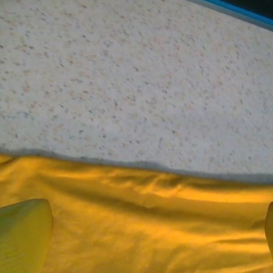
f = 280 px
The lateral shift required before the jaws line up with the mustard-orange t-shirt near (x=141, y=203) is 0.7 in left.
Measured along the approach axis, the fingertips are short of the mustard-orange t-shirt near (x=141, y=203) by 5.6 in.
